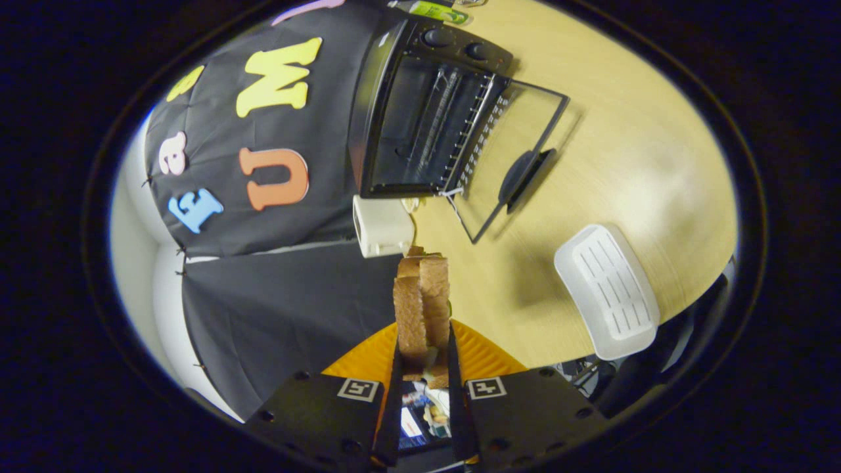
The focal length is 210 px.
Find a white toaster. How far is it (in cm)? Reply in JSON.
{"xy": [381, 226], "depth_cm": 54.0}
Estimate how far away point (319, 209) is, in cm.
79.8
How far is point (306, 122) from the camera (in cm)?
50.4
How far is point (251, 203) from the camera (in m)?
0.628
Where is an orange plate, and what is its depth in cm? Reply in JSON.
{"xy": [487, 355], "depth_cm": 9.1}
